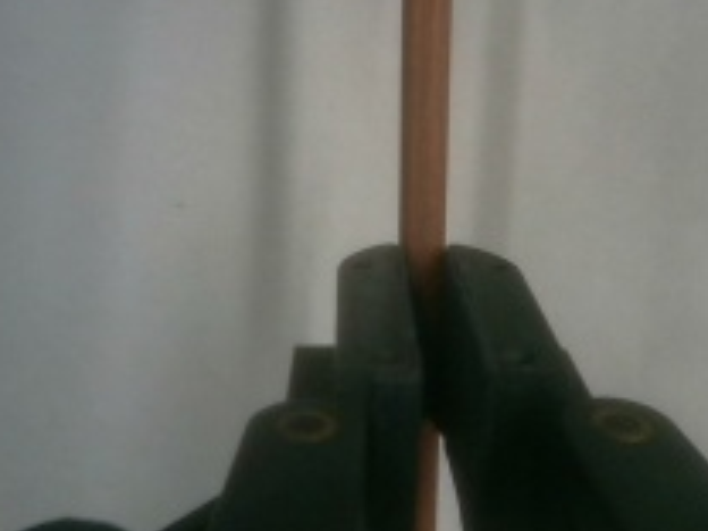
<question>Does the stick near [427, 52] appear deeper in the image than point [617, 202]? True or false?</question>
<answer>False</answer>
